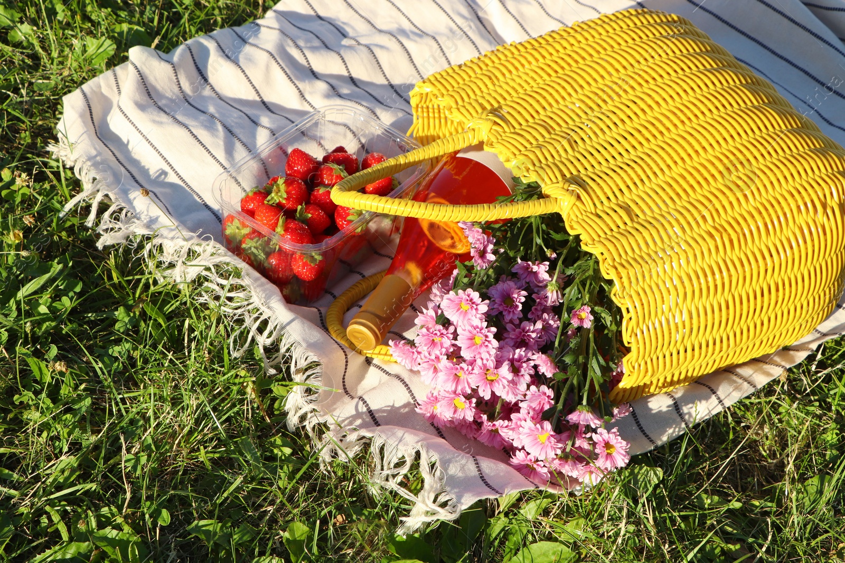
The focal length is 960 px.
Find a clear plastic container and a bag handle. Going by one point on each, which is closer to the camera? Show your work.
Clear plastic container: pixel (319, 144), depth: about 101.5 cm
Bag handle: pixel (439, 209), depth: about 78.7 cm
Depths: 78.7 < 101.5
Answer: bag handle
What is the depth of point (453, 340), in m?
0.807
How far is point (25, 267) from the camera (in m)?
0.916
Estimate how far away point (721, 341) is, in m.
0.816
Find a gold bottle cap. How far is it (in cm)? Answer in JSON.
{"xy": [380, 312], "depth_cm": 85.9}
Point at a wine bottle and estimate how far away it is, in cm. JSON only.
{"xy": [429, 240], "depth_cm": 90.2}
